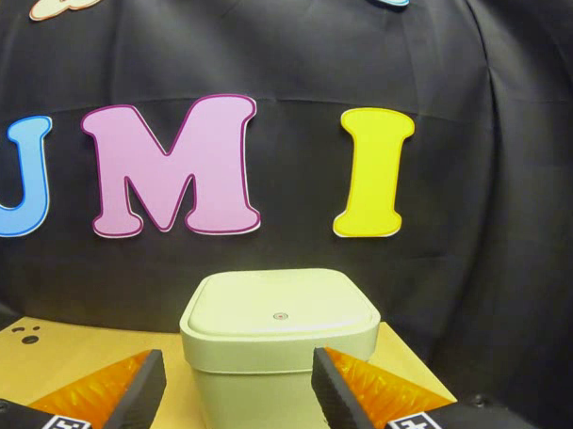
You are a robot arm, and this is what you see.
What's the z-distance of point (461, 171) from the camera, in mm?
639
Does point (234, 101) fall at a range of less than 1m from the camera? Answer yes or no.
Yes.
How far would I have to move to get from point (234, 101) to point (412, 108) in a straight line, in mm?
377
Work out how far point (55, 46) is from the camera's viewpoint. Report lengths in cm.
42.8
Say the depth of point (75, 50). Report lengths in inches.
17.6
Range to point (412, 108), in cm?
58.5
